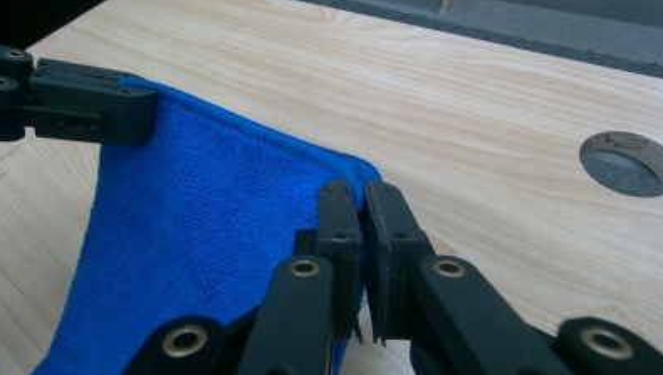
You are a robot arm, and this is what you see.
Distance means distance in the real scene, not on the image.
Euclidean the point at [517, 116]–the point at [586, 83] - 6.1 cm.
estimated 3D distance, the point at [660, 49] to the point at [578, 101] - 121.5 cm.
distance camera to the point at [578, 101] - 24.8 cm.
